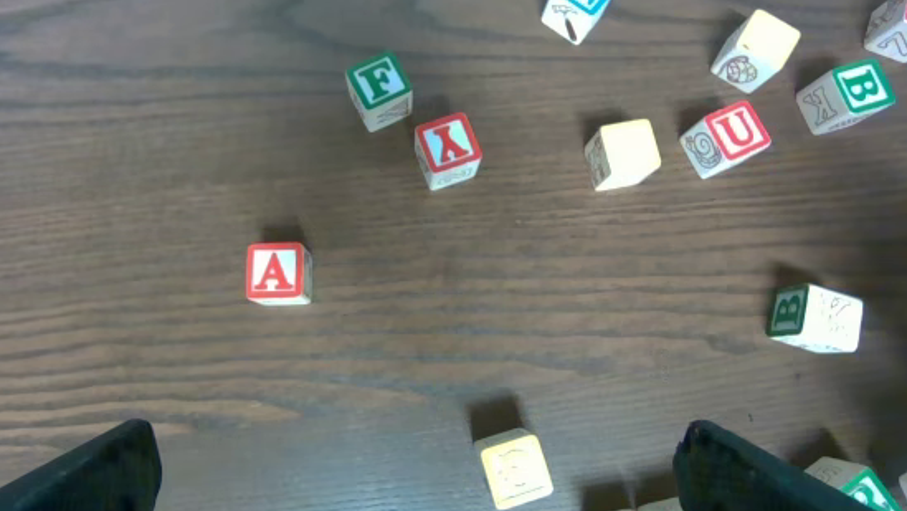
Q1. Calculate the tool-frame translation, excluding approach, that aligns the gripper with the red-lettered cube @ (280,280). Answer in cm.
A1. 7.1 cm to the left; 6.2 cm down.

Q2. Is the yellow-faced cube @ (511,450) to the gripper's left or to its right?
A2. Right.

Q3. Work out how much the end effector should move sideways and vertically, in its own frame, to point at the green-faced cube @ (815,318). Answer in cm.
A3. 21.7 cm to the right; 8.1 cm down.

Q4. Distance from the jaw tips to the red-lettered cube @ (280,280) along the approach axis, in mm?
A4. 182 mm.

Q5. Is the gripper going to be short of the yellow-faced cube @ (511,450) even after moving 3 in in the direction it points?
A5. Yes.

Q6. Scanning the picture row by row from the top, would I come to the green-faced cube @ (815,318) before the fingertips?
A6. Yes.

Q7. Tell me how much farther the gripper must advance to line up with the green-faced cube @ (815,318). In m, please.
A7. 0.174 m.

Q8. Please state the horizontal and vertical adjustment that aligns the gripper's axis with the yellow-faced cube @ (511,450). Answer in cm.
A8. 5.0 cm to the right; 13.4 cm down.

